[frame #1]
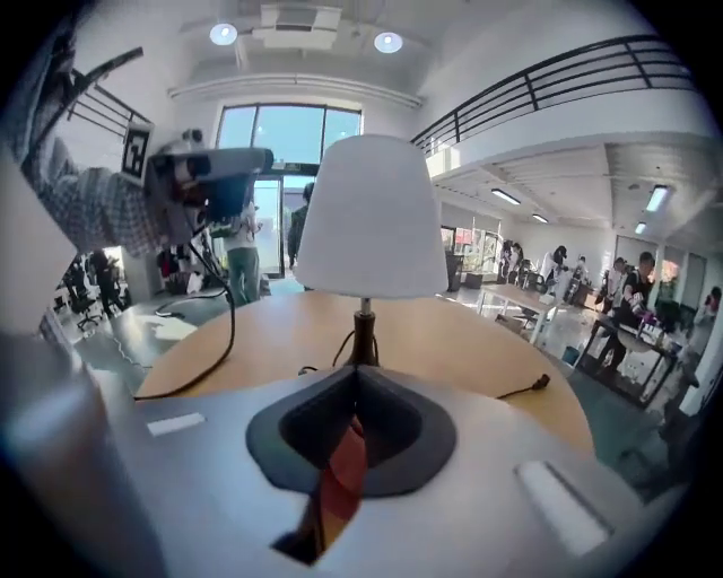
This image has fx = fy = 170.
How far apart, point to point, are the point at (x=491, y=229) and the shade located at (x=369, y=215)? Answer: 579.2 centimetres
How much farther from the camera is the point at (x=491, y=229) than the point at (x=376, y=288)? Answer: 399.7 centimetres
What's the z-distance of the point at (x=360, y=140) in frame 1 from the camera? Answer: 13.3 centimetres
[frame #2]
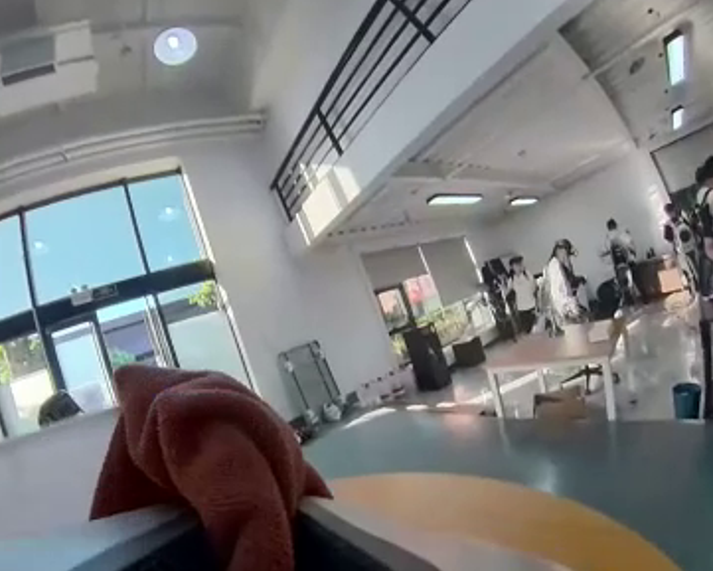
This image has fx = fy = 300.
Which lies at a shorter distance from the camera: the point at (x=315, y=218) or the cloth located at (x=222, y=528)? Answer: the cloth located at (x=222, y=528)
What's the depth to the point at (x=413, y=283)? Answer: 512.7 centimetres
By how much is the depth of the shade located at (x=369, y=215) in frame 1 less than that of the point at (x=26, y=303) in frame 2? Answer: 215.2 centimetres
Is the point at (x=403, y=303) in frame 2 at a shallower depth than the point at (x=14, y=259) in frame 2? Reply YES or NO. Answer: NO
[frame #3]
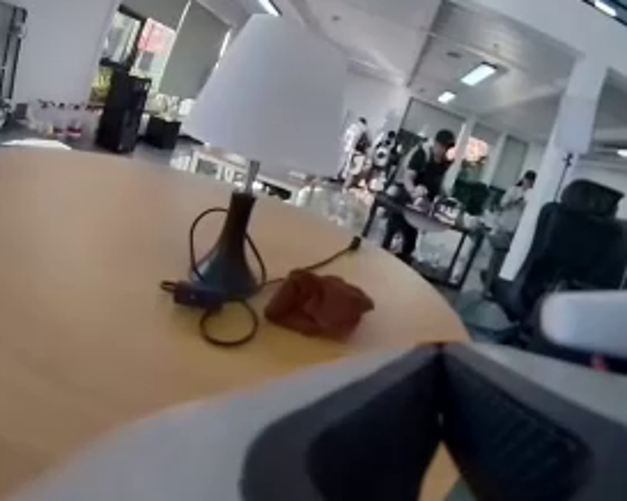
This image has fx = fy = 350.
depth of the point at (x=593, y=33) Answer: 176.5 centimetres
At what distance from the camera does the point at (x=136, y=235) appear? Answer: 54.9 centimetres
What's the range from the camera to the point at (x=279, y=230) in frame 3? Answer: 76.5 centimetres
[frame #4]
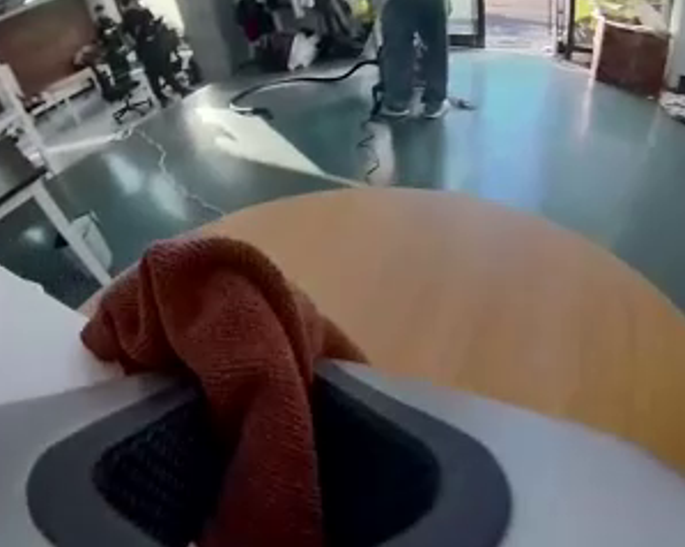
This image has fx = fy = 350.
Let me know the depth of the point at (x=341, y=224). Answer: 60.8 centimetres
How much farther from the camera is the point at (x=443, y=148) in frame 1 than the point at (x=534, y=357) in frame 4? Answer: 202.8 centimetres
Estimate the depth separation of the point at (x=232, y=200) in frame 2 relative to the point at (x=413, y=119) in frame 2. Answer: 158.9 centimetres
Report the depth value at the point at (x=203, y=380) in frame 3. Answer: 33.5 centimetres
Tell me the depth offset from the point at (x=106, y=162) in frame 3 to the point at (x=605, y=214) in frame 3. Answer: 38.8 centimetres
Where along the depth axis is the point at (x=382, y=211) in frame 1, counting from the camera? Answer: 13.0 centimetres
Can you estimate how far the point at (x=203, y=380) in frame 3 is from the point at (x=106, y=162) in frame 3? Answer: 69.9 centimetres
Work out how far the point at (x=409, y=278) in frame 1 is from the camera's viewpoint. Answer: 13.2 centimetres
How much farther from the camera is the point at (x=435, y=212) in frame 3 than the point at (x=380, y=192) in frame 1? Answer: 256.3 centimetres
